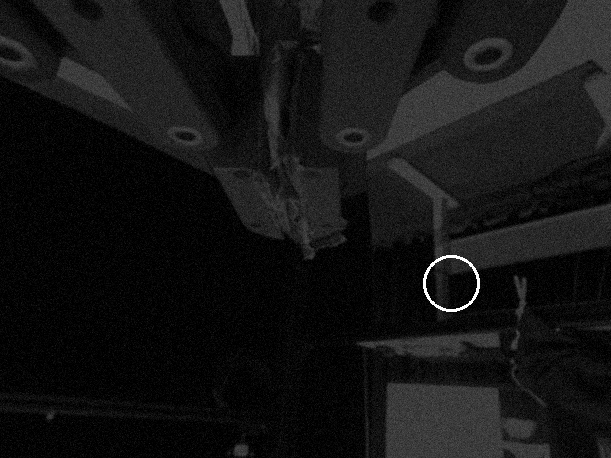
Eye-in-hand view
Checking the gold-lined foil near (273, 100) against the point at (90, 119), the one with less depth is the gold-lined foil near (273, 100).
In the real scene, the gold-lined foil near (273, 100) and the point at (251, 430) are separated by 1.5 metres, point to point.
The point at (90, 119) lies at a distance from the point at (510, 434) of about 1.7 metres.
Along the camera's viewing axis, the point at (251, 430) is 1.4 metres out.
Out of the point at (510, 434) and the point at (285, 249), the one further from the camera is the point at (285, 249).
